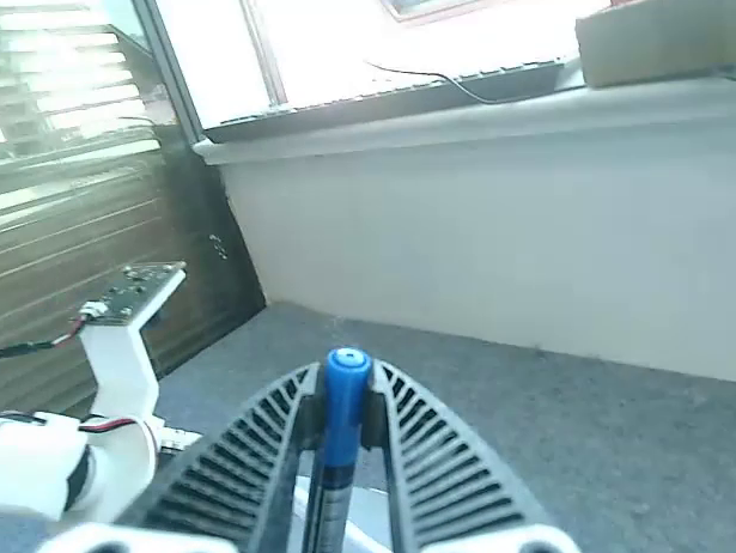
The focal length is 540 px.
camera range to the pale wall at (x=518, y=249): 56 cm
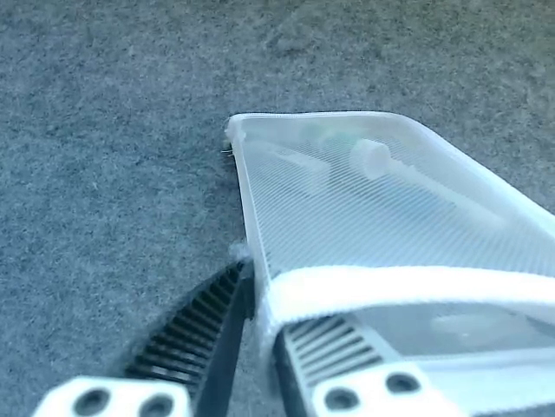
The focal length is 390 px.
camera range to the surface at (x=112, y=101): 30 cm
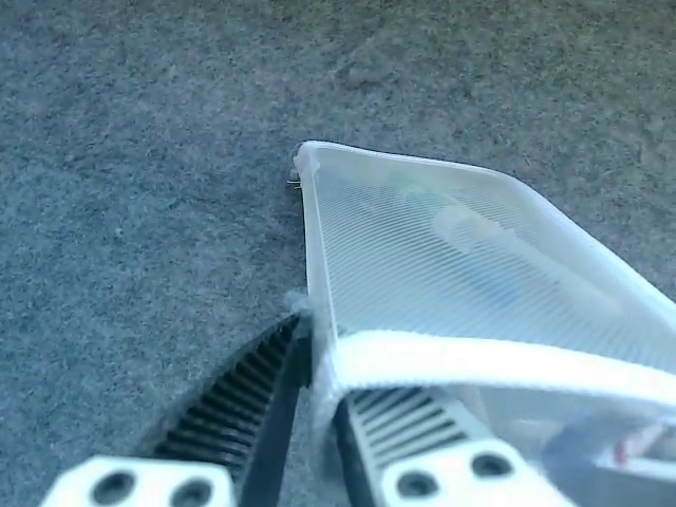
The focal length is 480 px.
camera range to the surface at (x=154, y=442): 8 cm
